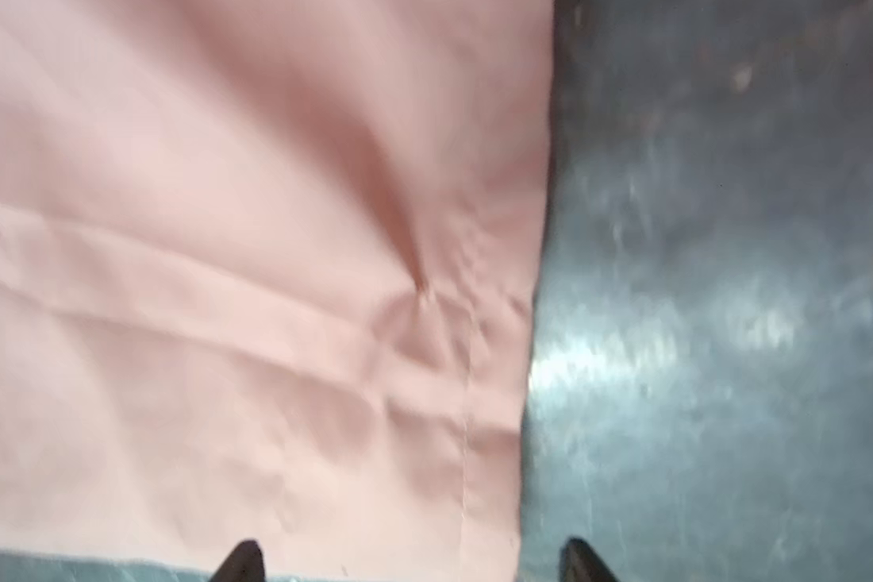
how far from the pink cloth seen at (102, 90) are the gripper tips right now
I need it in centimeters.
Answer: 13.8 centimetres.
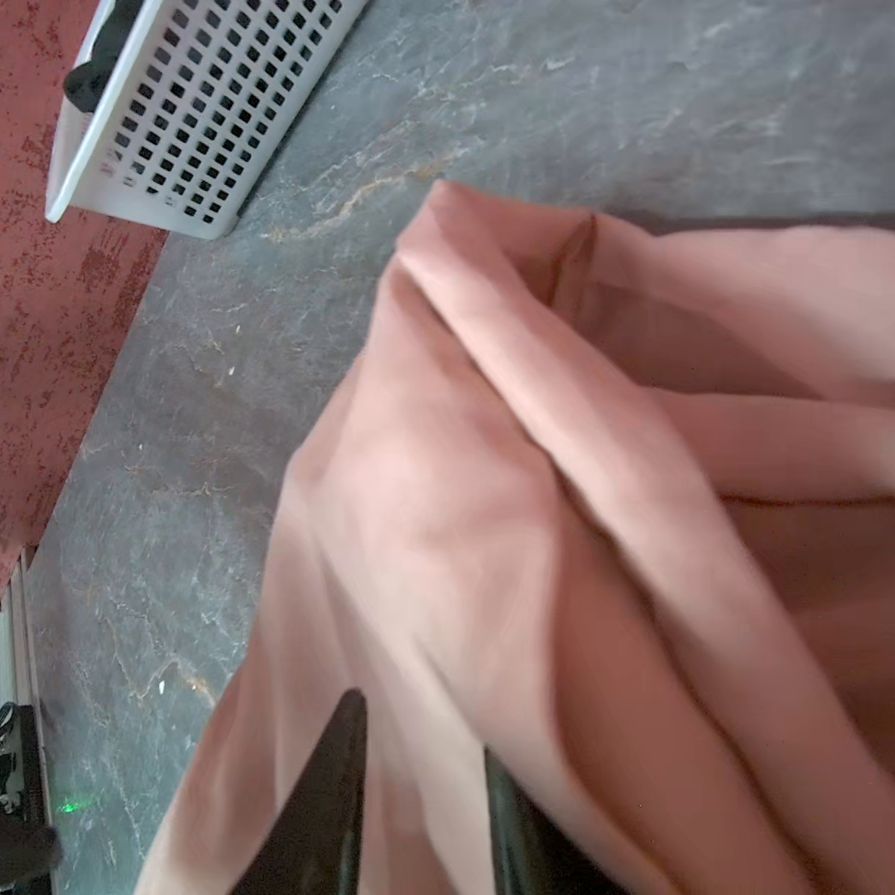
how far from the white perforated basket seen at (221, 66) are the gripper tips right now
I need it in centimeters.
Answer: 35.0 centimetres.
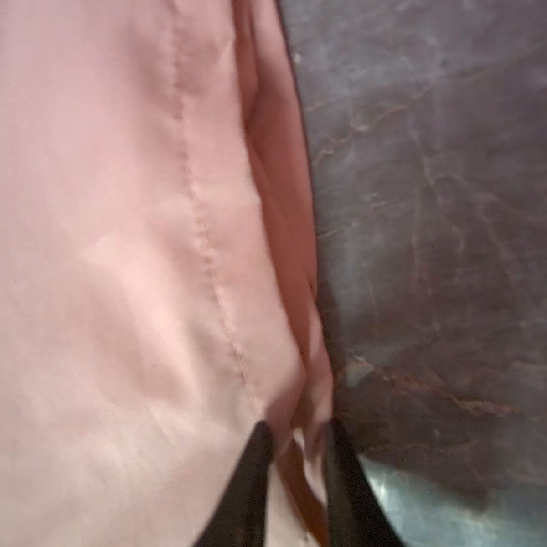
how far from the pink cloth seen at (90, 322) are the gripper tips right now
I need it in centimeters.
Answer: 7.3 centimetres.
